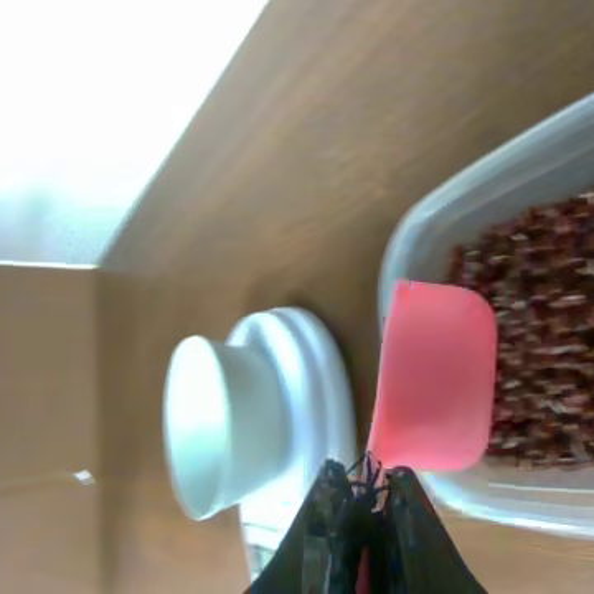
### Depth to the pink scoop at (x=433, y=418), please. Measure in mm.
105

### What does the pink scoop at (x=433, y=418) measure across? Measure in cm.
2.4

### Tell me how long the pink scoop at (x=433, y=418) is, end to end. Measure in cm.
3.9

